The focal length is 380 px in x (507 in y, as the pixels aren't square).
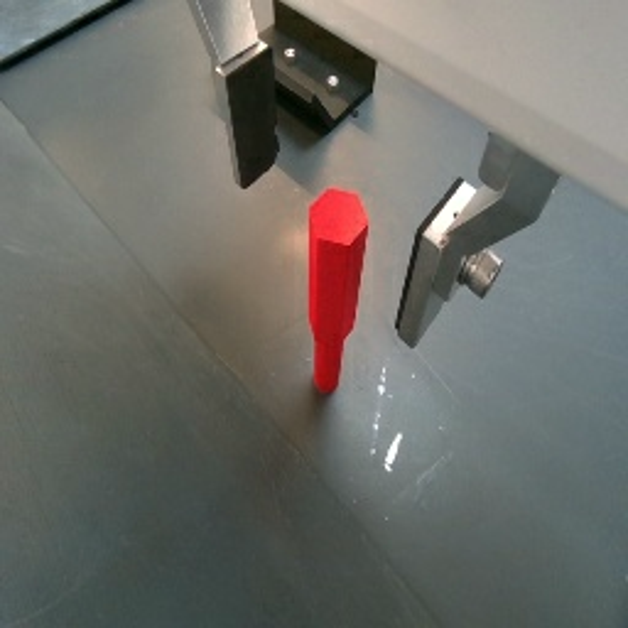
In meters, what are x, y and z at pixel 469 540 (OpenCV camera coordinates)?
(0.080, 0.084, 0.187)

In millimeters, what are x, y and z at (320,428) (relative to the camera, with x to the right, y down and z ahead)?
(7, 47, 211)

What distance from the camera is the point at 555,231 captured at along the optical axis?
0.27m

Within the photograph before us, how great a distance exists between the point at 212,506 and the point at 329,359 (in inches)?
3.01

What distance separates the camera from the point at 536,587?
17.8cm

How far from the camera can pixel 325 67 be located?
346 millimetres

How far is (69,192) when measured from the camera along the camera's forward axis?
26.8 centimetres

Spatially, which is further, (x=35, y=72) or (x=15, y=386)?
(x=35, y=72)

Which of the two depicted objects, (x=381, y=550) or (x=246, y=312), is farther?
(x=246, y=312)

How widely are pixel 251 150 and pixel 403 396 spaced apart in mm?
131

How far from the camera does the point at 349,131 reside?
31.9 cm

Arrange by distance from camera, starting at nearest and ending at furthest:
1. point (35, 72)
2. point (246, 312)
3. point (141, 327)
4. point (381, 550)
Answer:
1. point (381, 550)
2. point (141, 327)
3. point (246, 312)
4. point (35, 72)

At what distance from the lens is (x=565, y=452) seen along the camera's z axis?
205 millimetres

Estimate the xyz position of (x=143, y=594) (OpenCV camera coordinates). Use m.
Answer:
(-0.069, 0.089, 0.160)

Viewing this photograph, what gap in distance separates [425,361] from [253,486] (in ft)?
0.37

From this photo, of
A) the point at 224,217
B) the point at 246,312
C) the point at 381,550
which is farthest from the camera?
the point at 224,217

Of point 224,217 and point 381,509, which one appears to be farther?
point 224,217

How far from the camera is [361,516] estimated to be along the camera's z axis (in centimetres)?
19.2

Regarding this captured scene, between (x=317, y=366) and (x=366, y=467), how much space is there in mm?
48

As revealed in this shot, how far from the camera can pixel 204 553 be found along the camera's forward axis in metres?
0.17

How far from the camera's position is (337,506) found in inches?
7.25

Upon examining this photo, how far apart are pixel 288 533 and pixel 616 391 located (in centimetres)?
19.9

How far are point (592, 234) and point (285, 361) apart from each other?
0.758 ft
